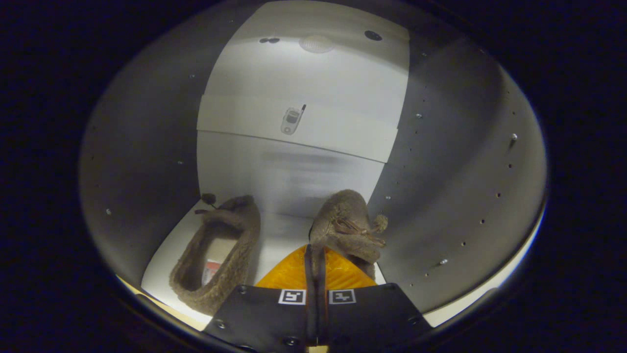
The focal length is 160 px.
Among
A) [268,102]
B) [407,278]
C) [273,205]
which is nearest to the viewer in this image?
[407,278]

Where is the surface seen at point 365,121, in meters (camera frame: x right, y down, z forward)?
(0.076, -0.113, 0.233)

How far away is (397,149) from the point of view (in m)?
0.237

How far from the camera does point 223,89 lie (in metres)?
0.184

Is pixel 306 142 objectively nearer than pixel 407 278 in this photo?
No

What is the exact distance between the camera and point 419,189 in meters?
0.178

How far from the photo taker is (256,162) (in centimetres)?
24.6

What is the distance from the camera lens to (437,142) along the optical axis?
154mm

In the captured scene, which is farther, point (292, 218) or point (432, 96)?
point (292, 218)

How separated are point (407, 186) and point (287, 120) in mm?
208

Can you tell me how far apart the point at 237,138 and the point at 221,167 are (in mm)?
67

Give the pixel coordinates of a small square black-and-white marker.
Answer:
(292,296)

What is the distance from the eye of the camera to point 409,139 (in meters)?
0.211

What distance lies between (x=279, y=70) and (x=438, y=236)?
0.333 metres

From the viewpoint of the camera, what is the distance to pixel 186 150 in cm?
19.3

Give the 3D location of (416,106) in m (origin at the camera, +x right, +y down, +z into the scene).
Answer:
(0.155, -0.138, 0.191)

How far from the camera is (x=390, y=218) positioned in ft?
0.740

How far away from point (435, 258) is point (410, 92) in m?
0.287
